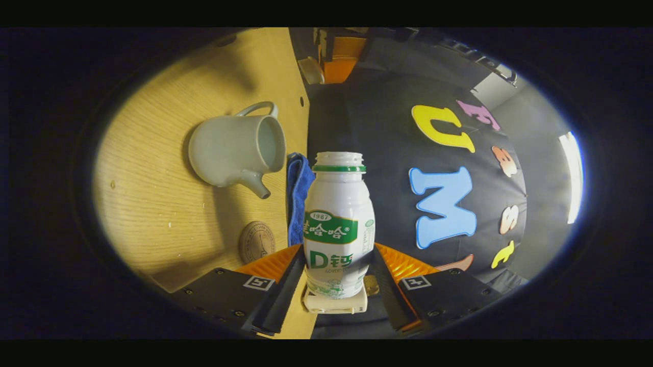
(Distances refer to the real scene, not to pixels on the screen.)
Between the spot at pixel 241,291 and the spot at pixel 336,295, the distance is 9.8 cm.
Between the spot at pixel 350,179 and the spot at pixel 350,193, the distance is 1.1 cm.
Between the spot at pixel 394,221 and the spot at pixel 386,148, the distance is 29.0 cm.
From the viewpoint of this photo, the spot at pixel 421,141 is 47.0 cm away.
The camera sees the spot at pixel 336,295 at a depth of 11.7 cm.
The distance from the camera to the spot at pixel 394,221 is 48.6 cm.
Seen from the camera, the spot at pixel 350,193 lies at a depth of 10.4 cm.
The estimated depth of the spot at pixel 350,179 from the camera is 10.4 cm.
